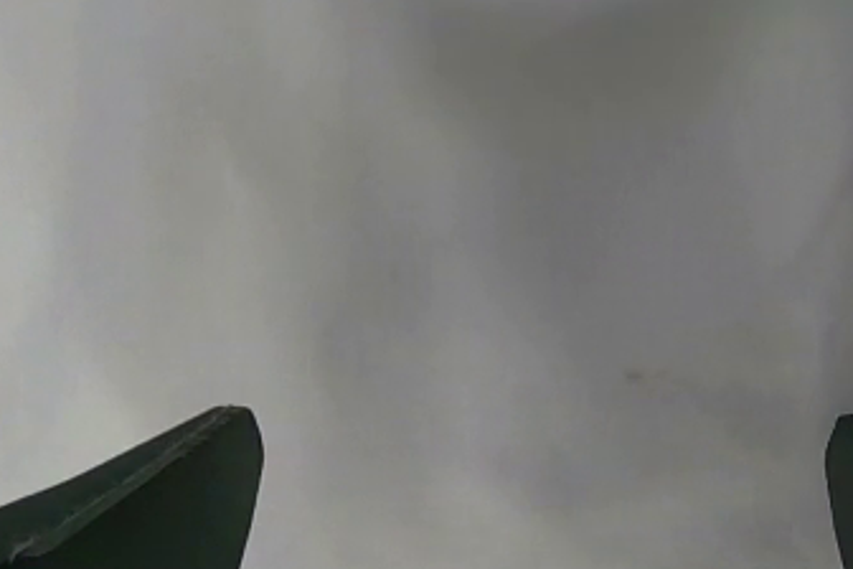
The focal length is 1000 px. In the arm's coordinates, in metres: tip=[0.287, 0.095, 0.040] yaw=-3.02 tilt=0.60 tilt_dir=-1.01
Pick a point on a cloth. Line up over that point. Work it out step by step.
Cloth: pixel (476, 95)
Where the gripper would land: (582, 376)
Gap right in the picture ≈ -0.017 m
Gap up in the picture ≈ 0.047 m
Picture right, in the arm's axes = (cos(yaw), sin(yaw)) = (cos(-3.02), sin(-3.02)) = (-0.993, -0.121)
Picture up, in the arm's axes = (-sin(yaw), cos(yaw)) = (0.121, -0.993)
Move = gap right × picture right + gap up × picture up = -0.017 × (-0.993, -0.121) + 0.047 × (0.121, -0.993) = (0.023, -0.045) m
New position = tip + move = (0.287, 0.095) + (0.023, -0.045) = (0.310, 0.050) m
Distance to move = √(0.023² + (-0.045)²) = 0.051 m
Lined up already (within 0.02 m)? 0.051 ≥ 0.02, so no
